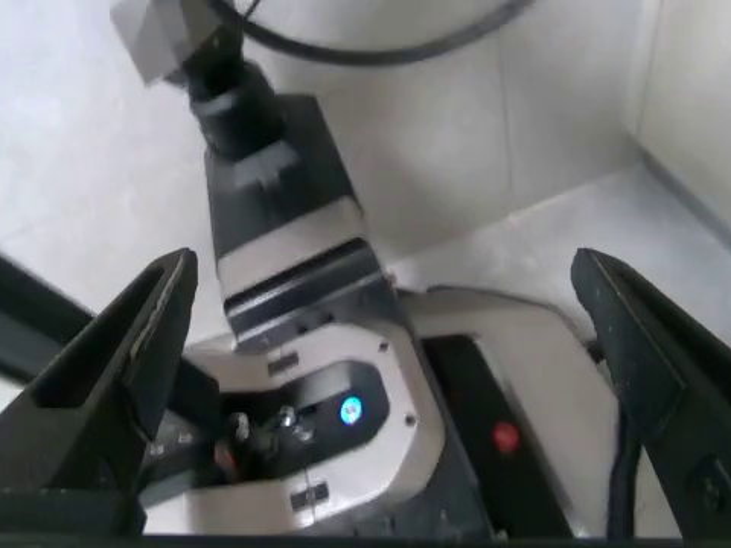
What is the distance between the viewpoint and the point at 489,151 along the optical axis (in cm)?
83.5

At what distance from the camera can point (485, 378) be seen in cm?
59.8

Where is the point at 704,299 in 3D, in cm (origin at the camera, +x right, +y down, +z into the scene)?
(48.3, 3.6, 72.0)

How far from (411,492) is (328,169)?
1.086 ft

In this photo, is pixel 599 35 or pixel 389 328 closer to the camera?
pixel 389 328

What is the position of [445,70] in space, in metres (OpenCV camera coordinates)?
(0.114, -0.292, 0.715)

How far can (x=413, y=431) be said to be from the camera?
1.138ft

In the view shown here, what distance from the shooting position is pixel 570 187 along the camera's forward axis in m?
0.917

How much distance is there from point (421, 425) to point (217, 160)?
0.403 meters

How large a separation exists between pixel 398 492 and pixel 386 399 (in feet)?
0.213

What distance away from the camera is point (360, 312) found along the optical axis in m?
0.424

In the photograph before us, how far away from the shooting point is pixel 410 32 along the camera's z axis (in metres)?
0.667

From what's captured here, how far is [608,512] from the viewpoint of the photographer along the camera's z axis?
48.8 cm

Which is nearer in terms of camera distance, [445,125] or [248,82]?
[248,82]

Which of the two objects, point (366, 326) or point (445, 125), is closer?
point (366, 326)

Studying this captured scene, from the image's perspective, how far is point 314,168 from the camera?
0.532 meters

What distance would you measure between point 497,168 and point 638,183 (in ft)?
0.783

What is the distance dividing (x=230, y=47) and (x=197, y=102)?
71mm

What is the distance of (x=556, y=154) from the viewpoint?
871 mm

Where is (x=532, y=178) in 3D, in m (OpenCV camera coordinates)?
(0.298, -0.171, 0.899)

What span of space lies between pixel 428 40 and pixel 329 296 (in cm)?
42.6
